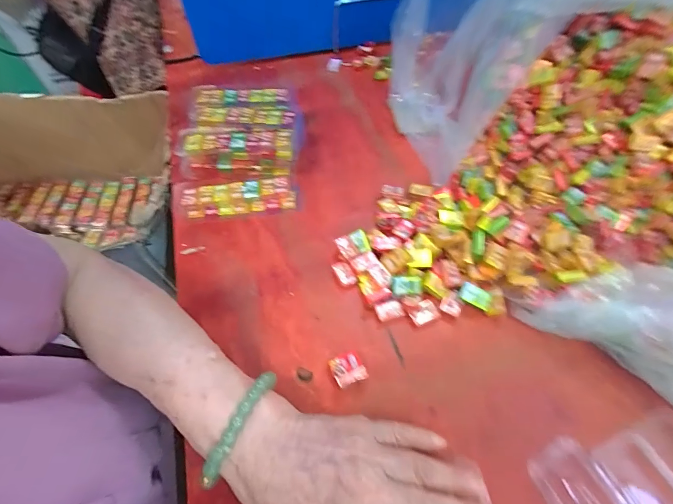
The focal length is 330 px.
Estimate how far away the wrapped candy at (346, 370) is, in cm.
27.2
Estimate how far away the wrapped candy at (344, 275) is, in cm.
32.5
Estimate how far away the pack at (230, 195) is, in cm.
37.4
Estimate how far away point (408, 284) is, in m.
0.304
